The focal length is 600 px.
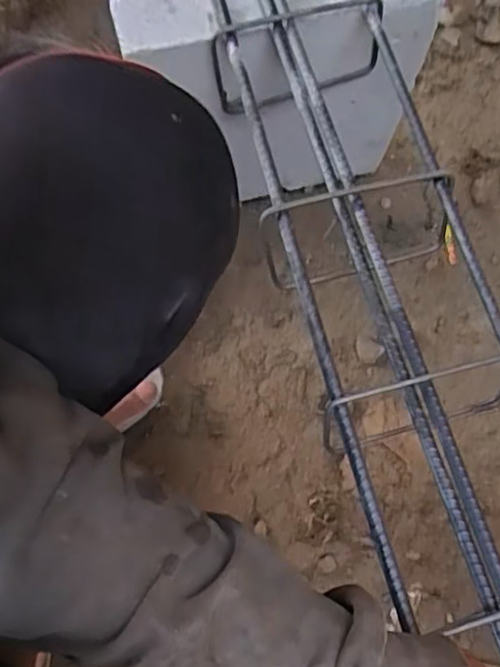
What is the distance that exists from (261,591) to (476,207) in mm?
582

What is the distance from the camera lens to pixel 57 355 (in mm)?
284

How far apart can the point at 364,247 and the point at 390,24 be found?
22.0cm

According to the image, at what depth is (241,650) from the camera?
236 mm

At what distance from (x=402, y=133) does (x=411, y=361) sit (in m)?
0.425

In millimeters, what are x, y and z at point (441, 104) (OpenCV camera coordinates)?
(238, -267, 771)

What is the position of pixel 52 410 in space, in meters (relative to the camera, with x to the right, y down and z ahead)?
(-0.080, 0.036, 0.261)

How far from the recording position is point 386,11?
53.3 cm

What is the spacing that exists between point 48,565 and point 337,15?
470 mm

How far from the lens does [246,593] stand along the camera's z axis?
24.4 centimetres

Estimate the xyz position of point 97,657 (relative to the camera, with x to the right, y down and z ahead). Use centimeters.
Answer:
(-6.4, 13.9, 24.5)

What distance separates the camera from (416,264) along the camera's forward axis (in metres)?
0.678

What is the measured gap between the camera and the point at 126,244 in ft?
0.864

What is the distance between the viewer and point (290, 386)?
63.3 centimetres

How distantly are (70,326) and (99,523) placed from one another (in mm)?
84

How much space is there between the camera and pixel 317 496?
0.571 m

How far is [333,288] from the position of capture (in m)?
0.692

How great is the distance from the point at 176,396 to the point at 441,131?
445 millimetres
